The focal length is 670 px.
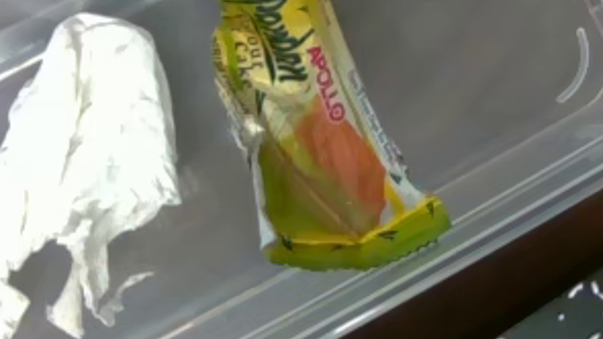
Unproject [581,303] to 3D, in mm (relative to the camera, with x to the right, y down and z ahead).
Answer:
(113, 55, 254)

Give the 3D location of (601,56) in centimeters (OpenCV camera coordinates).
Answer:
(12.2, -4.6, 25.4)

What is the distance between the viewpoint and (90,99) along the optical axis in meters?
0.233

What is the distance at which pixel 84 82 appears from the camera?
0.234 meters

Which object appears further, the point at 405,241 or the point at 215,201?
the point at 215,201

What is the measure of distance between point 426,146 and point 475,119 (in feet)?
0.074

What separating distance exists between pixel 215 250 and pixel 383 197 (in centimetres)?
9.9

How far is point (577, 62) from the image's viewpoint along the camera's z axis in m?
0.255

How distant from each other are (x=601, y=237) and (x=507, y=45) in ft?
0.290

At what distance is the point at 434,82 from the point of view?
0.261m

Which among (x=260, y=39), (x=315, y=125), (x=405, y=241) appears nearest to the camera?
(x=405, y=241)

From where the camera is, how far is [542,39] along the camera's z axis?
25.7 cm

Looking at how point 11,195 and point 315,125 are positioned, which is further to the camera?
point 11,195

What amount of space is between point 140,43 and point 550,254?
0.175 meters

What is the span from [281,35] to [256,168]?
5.0cm

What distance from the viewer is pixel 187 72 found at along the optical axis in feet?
0.873

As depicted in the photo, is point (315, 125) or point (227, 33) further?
point (227, 33)

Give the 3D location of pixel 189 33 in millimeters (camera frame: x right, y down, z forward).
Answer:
(-42, -52, 266)

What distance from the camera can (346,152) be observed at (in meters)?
0.197

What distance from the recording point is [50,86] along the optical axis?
233mm

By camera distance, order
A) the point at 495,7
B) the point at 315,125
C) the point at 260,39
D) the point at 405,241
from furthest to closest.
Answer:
1. the point at 495,7
2. the point at 260,39
3. the point at 315,125
4. the point at 405,241

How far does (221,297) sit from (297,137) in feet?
0.300

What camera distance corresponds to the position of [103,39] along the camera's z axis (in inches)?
9.32
